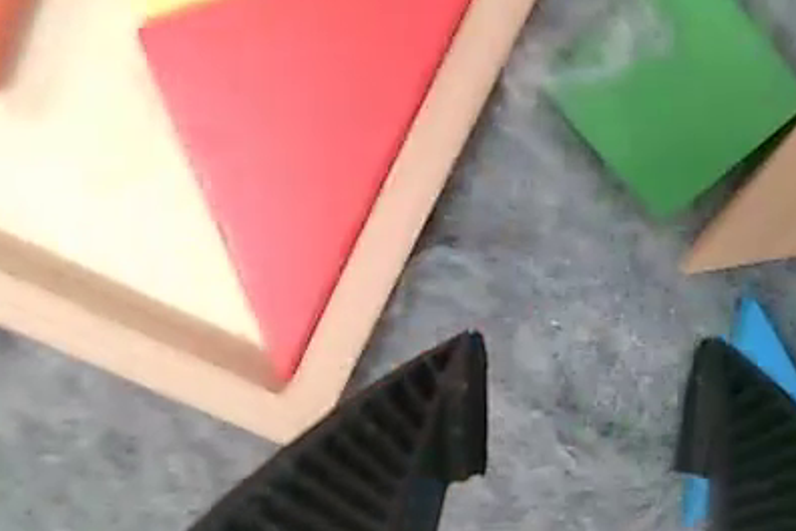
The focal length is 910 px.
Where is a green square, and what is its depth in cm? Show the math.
Pixel: (678, 85)
Opposite edges: (598, 152), (753, 21)
Span in the image = √((753 − 598)² + (152 − 21)²) = 203 px
Actual span ≈ 3.6 cm
Depth = focal length × actual span ÷ span in the image = 910 × 3.6 ÷ 203 = 16.1 cm
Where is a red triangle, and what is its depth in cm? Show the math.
Pixel: (294, 79)
Opposite edges: (152, 22), (401, 141)
Span in the image = √((401 − 152)² + (141 − 22)²) = 276 px
Actual span ≈ 4.6 cm
Depth = focal length × actual span ÷ span in the image = 910 × 4.6 ÷ 276 = 15.2 cm
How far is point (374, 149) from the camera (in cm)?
16.1
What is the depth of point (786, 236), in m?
0.173
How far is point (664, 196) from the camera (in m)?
0.168
